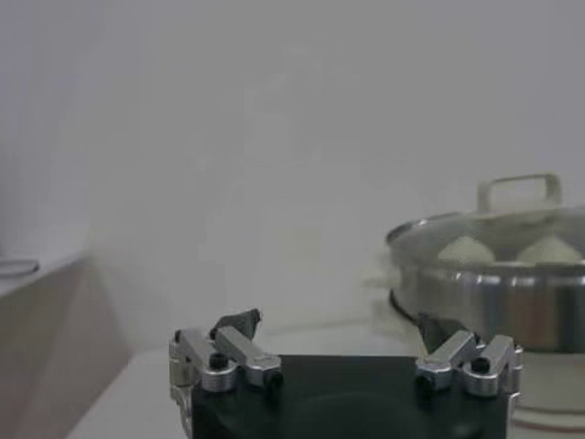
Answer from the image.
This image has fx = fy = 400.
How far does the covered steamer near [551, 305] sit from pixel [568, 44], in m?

0.571 m.

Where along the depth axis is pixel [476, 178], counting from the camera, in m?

0.694 m.

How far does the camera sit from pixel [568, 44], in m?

0.645 m.

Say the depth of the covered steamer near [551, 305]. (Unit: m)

0.304 m.

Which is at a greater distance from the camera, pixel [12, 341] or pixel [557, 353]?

Pixel [12, 341].

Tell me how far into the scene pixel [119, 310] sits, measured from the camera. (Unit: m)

0.758 m.

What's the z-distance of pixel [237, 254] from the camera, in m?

0.734 m.

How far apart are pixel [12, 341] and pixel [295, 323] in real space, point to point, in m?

0.526 m.

